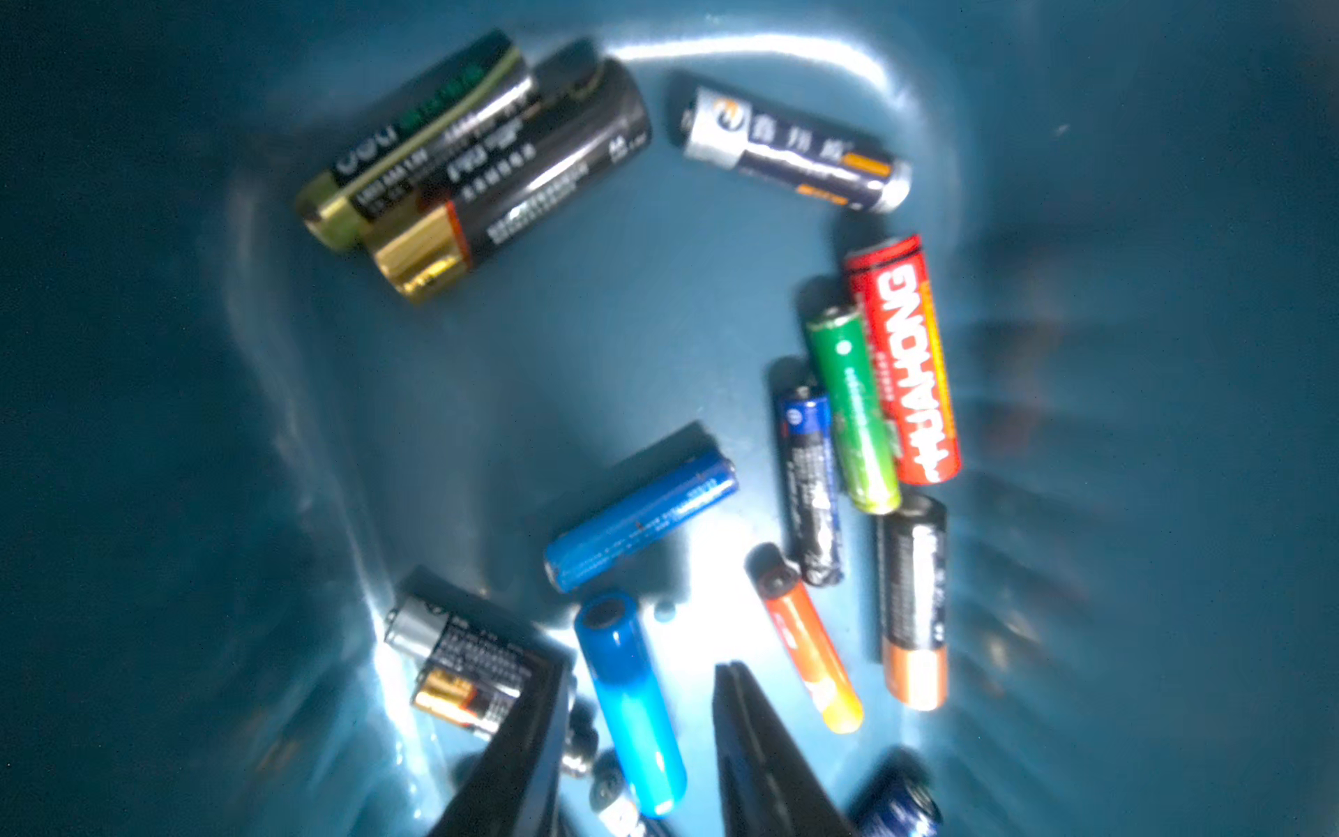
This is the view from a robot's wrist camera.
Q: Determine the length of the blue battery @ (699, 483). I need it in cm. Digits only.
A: 4
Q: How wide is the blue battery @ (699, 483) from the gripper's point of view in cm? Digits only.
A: 1
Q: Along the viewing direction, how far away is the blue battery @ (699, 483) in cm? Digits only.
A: 10
